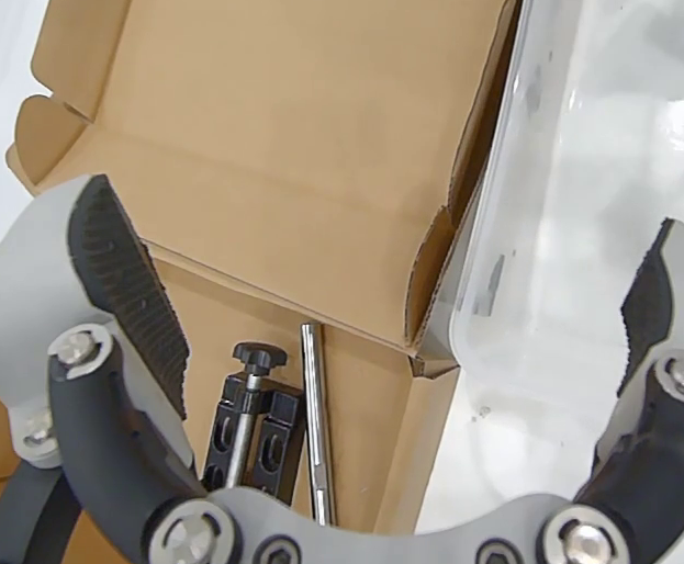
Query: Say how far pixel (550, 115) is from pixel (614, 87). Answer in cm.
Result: 4.5
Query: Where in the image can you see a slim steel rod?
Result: (316, 418)
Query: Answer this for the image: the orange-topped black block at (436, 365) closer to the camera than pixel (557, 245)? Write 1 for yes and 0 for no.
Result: Orange-topped black block not visible.
